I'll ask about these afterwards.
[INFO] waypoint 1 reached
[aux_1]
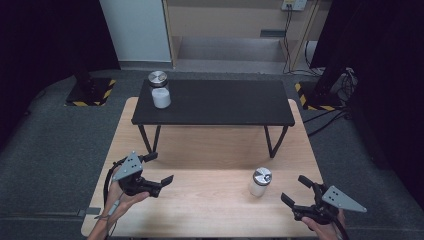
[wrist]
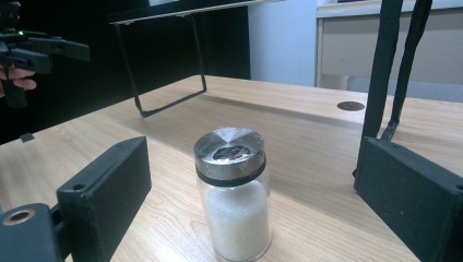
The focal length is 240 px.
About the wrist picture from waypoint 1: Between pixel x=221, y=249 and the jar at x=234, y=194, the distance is 7cm.
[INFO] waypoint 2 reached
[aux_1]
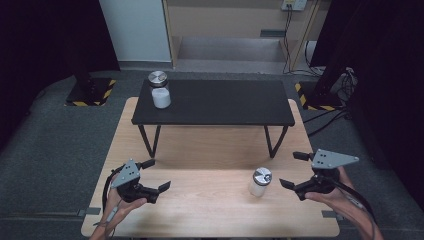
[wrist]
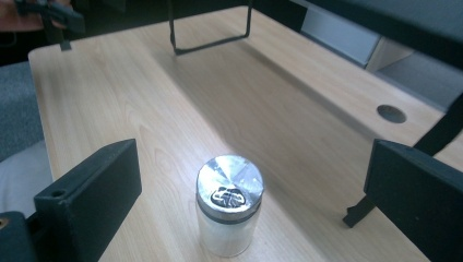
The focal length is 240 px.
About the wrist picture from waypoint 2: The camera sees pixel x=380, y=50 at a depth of 158cm.
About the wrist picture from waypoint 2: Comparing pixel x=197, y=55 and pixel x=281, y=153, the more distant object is pixel x=197, y=55.
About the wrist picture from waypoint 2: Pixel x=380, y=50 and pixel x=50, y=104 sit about 182cm from each other.
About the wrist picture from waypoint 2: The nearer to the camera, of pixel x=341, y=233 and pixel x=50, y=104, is pixel x=341, y=233.
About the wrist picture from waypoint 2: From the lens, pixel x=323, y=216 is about 35cm away.
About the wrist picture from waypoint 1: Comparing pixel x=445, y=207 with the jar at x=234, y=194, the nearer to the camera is pixel x=445, y=207.
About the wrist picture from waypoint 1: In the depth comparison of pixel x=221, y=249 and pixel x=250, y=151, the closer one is pixel x=250, y=151.
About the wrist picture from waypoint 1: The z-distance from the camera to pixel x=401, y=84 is 39cm.
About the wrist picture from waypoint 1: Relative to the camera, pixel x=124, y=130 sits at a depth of 54cm.
